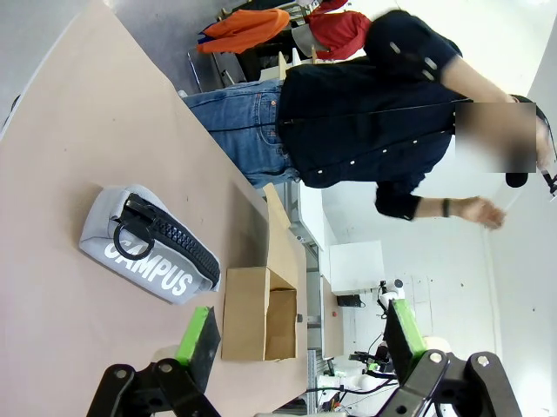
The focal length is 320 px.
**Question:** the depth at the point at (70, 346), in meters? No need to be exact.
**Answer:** 0.25 m.

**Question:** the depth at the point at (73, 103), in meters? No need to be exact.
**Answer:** 0.29 m.

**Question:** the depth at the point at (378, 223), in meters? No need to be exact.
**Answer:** 3.46 m.

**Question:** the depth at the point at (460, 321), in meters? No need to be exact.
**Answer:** 2.91 m.

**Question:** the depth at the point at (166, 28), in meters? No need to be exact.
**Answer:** 1.63 m.

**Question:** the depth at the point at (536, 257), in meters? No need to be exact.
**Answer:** 2.06 m.

